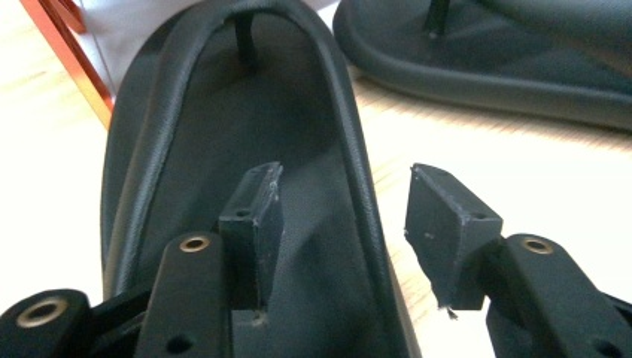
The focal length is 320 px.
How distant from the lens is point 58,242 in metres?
0.16

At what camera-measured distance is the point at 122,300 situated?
0.215ft

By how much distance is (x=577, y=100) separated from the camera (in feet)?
0.53

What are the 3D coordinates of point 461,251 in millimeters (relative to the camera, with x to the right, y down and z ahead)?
(31, 16, 70)

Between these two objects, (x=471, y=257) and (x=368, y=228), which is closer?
(x=471, y=257)

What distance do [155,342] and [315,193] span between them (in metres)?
0.10

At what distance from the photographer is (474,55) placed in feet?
0.65

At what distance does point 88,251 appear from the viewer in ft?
0.51

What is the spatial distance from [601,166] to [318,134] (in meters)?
0.14

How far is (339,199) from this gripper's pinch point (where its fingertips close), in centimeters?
2.9

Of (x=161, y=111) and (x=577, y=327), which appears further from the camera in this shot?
(x=161, y=111)

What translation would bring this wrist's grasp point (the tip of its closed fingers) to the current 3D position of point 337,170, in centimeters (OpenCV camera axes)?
(0.0, -1.1, 3.8)

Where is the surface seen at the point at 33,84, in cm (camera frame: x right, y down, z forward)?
(-19.5, -6.5, 22.1)

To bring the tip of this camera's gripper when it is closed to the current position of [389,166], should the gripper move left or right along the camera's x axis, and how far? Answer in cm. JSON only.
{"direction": "right", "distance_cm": 2.9}

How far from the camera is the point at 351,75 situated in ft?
0.68

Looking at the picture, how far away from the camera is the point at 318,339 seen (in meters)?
0.11

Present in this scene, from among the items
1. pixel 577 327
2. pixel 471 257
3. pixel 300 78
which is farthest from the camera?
pixel 300 78

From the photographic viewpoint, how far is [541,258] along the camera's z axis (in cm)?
6.1

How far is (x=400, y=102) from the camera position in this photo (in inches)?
7.56

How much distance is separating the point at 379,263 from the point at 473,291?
0.108 feet

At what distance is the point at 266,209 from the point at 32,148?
0.624 ft

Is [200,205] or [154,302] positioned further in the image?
[200,205]

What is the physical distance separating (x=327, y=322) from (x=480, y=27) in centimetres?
21.2

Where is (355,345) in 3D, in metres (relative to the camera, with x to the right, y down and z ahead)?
(0.012, 0.051, 0.099)

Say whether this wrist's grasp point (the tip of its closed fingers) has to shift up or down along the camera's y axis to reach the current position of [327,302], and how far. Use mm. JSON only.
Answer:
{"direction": "down", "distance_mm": 35}

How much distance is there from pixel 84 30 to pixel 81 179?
0.435 feet

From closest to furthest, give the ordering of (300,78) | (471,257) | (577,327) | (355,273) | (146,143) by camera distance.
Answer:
1. (577,327)
2. (471,257)
3. (146,143)
4. (355,273)
5. (300,78)
